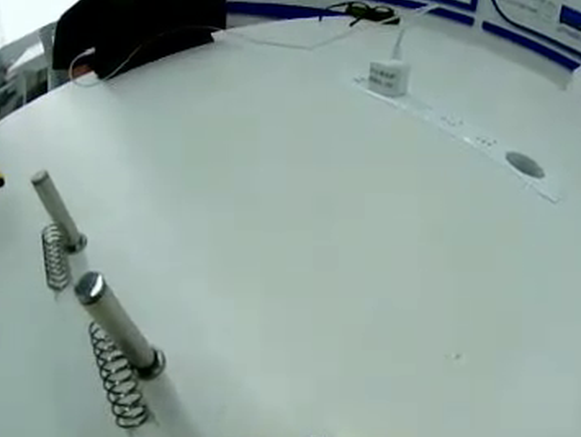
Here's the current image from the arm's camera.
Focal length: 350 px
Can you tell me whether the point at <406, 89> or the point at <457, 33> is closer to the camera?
the point at <406, 89>
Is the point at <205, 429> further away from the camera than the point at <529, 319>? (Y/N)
N
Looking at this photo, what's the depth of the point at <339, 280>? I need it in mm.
167 mm
